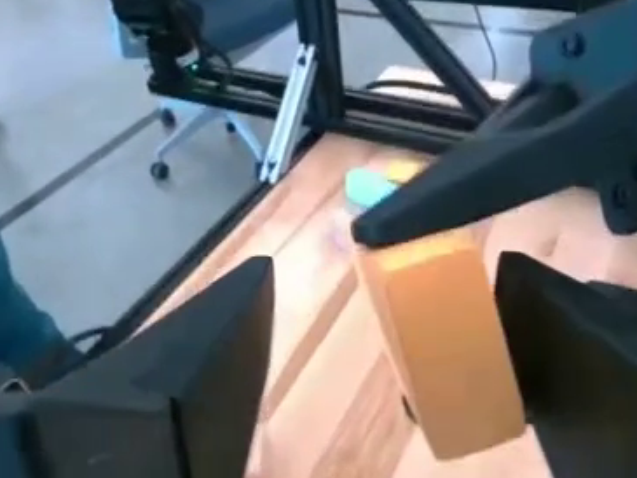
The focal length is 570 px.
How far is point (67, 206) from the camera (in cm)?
199.0
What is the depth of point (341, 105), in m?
0.654
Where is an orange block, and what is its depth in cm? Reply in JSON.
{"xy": [423, 276], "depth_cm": 8.5}
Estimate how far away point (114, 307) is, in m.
1.592
